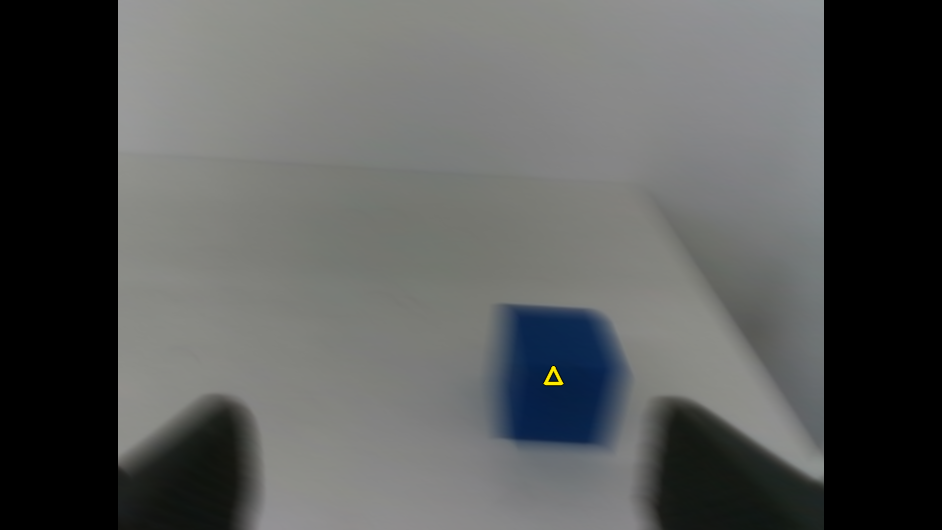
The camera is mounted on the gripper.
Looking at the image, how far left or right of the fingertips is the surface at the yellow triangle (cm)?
5.6 cm right
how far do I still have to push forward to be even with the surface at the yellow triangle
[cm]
about 17.9 cm
